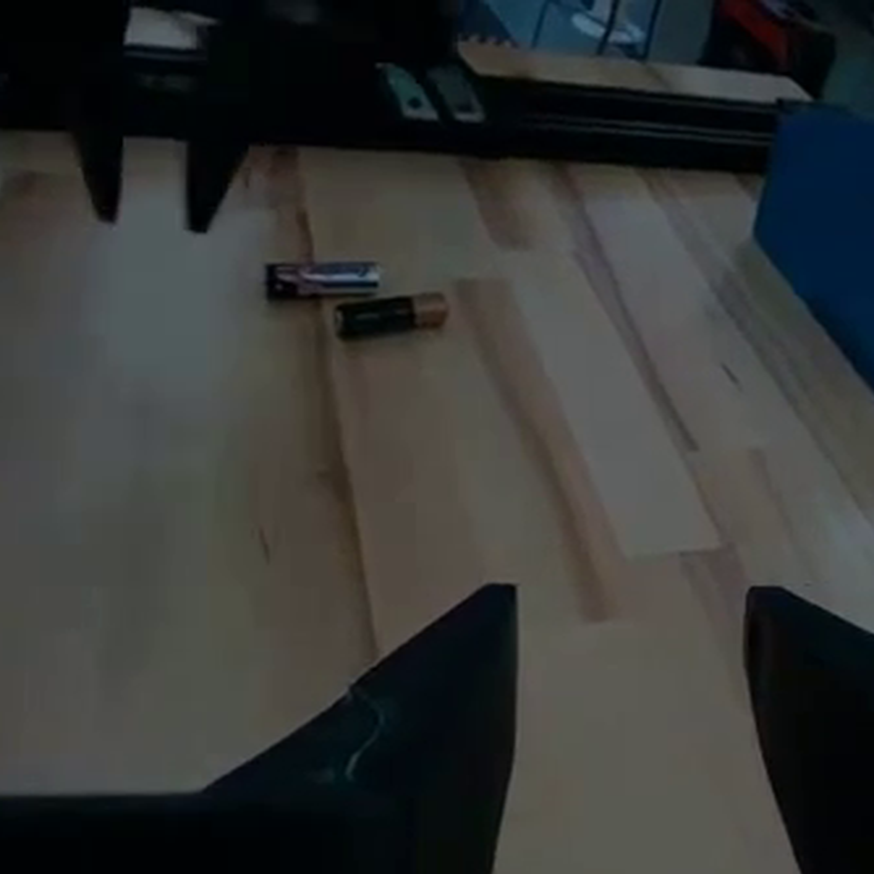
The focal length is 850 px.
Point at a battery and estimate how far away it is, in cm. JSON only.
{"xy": [299, 278], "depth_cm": 36.8}
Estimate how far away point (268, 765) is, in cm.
6.2
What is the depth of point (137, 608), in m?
0.254
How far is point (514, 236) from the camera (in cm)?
44.7
